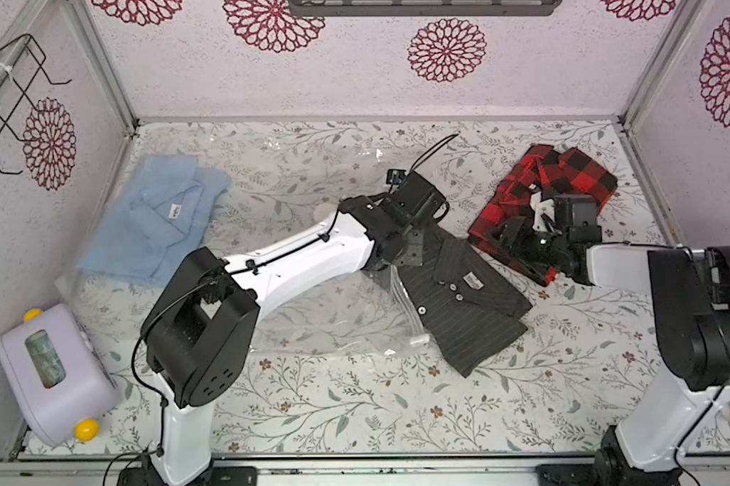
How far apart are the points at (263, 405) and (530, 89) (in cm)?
87.9
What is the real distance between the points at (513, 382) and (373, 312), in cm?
25.6
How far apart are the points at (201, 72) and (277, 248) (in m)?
0.734
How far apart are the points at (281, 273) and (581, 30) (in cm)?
89.2
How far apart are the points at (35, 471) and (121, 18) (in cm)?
80.6
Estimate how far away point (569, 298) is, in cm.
95.9
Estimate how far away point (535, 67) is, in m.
1.176
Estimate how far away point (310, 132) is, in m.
1.222
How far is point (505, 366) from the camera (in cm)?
87.6
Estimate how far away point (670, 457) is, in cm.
61.9
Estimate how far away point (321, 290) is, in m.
0.972
